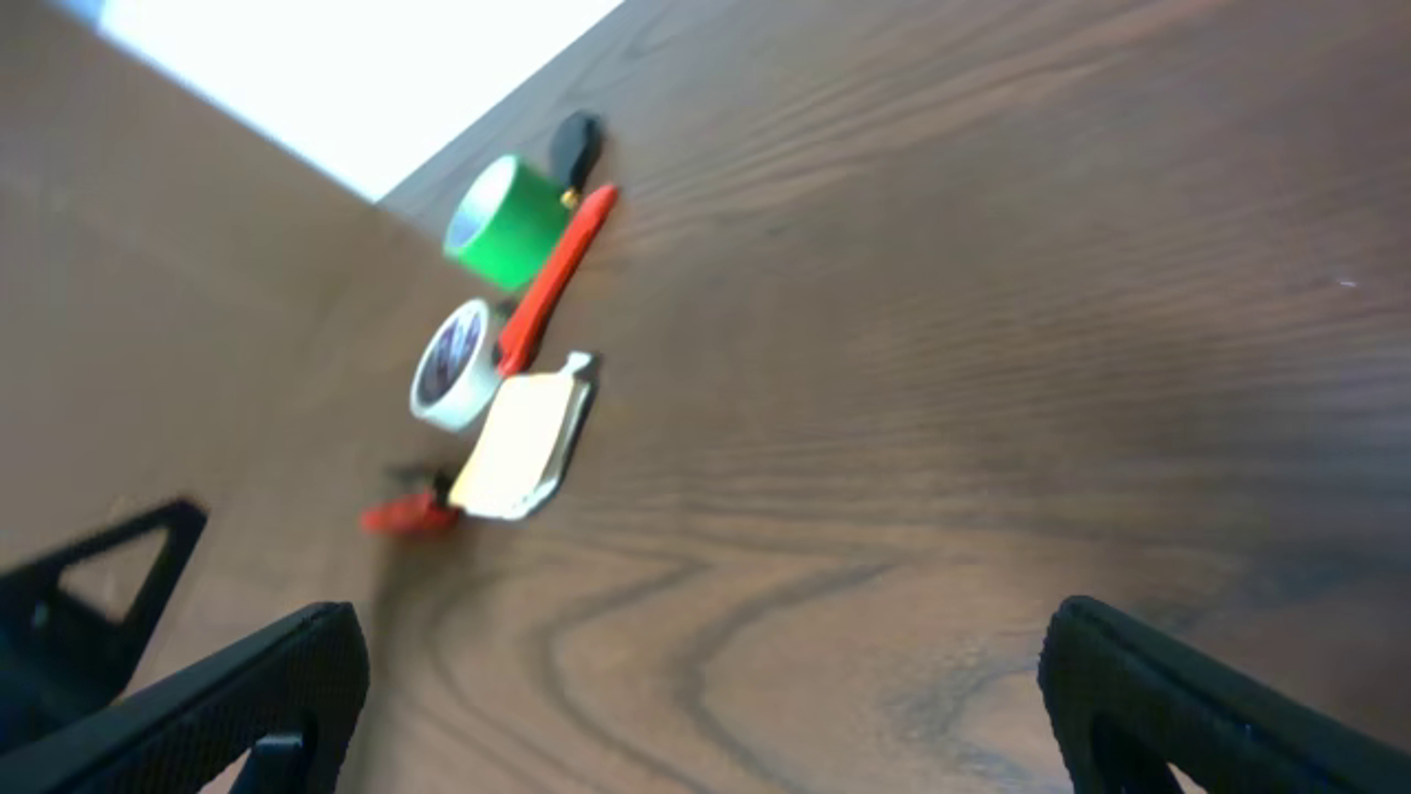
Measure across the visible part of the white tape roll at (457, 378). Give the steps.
Actual size ≈ 8.6 cm
Edges: (434, 423), (490, 311)
Size in the image = √((490 - 434)² + (423 - 311)²) = 125 px
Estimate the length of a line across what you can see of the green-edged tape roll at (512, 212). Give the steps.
Actual size ≈ 8.1 cm
Edges: (478, 272), (539, 175)
Size in the image = √((539 - 478)² + (272 - 175)²) = 115 px
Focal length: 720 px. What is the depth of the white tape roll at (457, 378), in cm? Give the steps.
Distance = focal length · actual size / size in the image = 720 · 8.6 / 125 = 49.5 cm
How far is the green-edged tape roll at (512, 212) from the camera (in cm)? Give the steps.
Distance = focal length · actual size / size in the image = 720 · 8.1 / 115 = 50.7 cm
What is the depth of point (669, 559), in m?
0.297
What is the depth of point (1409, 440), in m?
0.155
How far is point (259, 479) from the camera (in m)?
0.802
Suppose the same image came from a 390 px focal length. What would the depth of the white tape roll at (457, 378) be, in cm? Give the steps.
Distance = focal length · actual size / size in the image = 390 · 8.6 / 125 = 26.8 cm
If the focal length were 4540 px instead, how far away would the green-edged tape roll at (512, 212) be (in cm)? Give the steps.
Distance = focal length · actual size / size in the image = 4540 · 8.1 / 115 = 319.8 cm
